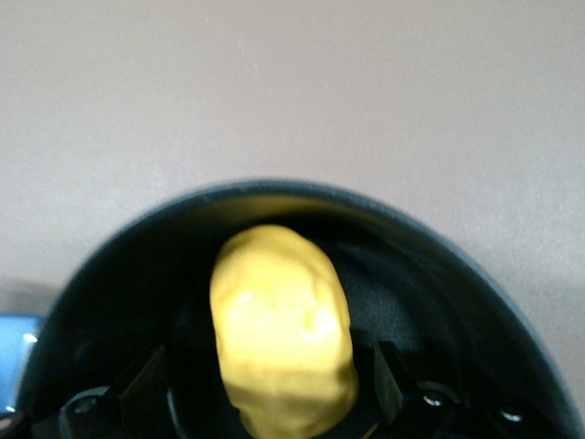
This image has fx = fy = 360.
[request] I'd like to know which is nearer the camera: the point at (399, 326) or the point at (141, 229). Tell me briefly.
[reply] That's the point at (141, 229).
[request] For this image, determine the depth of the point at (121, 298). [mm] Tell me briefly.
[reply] About 143 mm.
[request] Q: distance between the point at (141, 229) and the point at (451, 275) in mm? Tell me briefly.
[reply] I get 125 mm.
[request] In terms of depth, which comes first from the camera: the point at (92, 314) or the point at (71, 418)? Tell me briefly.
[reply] Going with the point at (71, 418).
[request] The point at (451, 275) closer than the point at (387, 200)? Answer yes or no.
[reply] yes
